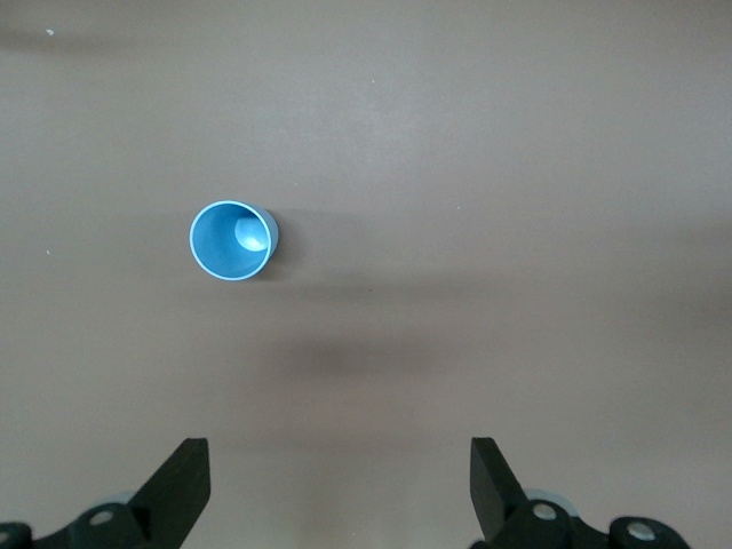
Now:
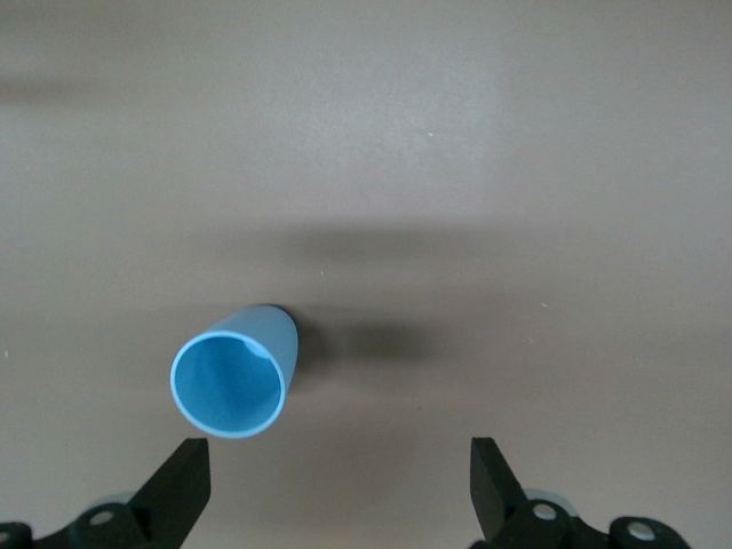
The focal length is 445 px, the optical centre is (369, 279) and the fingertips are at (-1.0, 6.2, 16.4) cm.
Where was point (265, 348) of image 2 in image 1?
[261, 217]
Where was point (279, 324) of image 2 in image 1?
[264, 214]
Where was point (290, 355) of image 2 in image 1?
[274, 236]
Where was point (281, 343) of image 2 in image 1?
[266, 221]
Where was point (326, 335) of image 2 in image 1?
[300, 233]
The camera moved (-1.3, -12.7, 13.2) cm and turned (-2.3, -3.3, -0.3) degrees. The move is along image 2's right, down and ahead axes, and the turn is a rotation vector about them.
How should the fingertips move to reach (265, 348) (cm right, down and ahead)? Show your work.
In image 1: (261, 217)
Lens distortion: small
Corrected for the turn = (261, 217) rotated by (2.3, 3.3, 0.3) degrees = (288, 199)
Disparity in y = 199 - 348 = -149 px
Pixels from centre = 199 - 279 = -80 px
Depth = (focal length · move down - pixels from centre · move ahead) / disparity = (445 · (-12.7) - (-80) · 13.2) / (-149) = (-5651.5 - (-1056)) / (-149) = -4595.5 / (-149) = 30.8 cm
Right of the camera = (x - centre x) · depth / focal length = (265 - 369) · 30.8 / 445 = -7.2 cm
Down from the camera = (y - centre y) · depth / focal length = (348 - 279) · 30.8 / 445 = 4.8 cm
Offset = (right, down, depth) - fingertips = (-7.2, 4.8, 30.8) - (-1.0, 6.2, 16.4) = (-6.2, -1.4, 14.4) cm
Between the fingers? no
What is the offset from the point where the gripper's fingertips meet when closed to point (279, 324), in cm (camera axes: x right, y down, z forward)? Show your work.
In image 1: (264, 214)
Lens distortion: small
Corrected for the turn = (264, 214) rotated by (2.3, 3.3, 0.3) degrees = (291, 196)
Disparity in y = 196 - 324 = -128 px
Pixels from centre = 196 - 279 = -83 px
Depth = (focal length · move down - pixels from centre · move ahead) / disparity = (445 · (-12.7) - (-83) · 13.2) / (-128) = (-5651.5 - (-1095.6)) / (-128) = -4555.9 / (-128) = 35.6 cm
Right of the camera = (x - centre x) · depth / focal length = (279 - 369) · 35.6 / 445 = -7.2 cm
Down from the camera = (y - centre y) · depth / focal length = (324 - 279) · 35.6 / 445 = 3.6 cm
Offset = (right, down, depth) - fingertips = (-7.2, 3.6, 35.6) - (-1.0, 6.2, 16.4) = (-6.2, -2.6, 19.2) cm
Between the fingers? no
